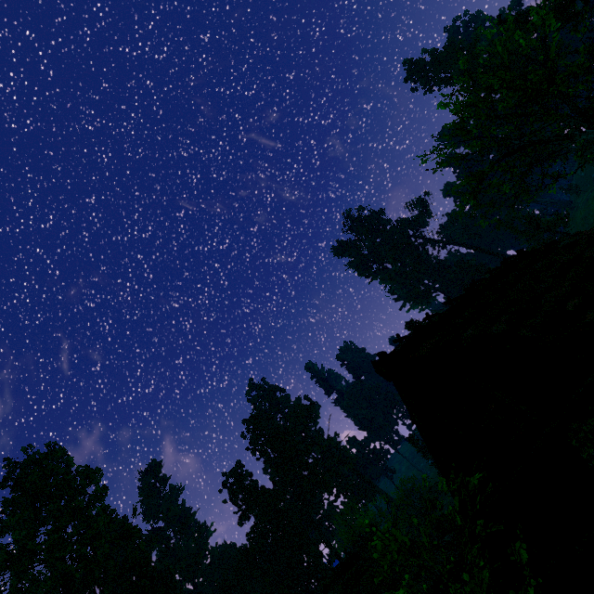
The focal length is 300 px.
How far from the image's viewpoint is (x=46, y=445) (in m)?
52.0

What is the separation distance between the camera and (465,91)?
17109mm

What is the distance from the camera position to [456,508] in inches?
285

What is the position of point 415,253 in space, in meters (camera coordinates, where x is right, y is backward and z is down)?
(31.60, -79.31, -11.53)

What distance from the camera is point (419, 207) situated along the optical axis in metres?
75.8

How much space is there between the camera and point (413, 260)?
79062 mm

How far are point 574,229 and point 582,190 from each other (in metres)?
12.8

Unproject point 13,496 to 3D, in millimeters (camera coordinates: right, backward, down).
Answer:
(-40604, -42531, 28509)

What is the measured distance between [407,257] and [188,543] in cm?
8867

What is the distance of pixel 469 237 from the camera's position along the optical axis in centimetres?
6688

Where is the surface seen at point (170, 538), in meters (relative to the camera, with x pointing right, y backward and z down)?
(-32.47, -76.12, 61.97)

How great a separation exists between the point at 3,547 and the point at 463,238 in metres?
96.2

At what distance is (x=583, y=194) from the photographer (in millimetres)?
74625

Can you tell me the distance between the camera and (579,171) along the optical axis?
255 feet

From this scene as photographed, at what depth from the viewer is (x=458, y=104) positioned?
62.6 ft
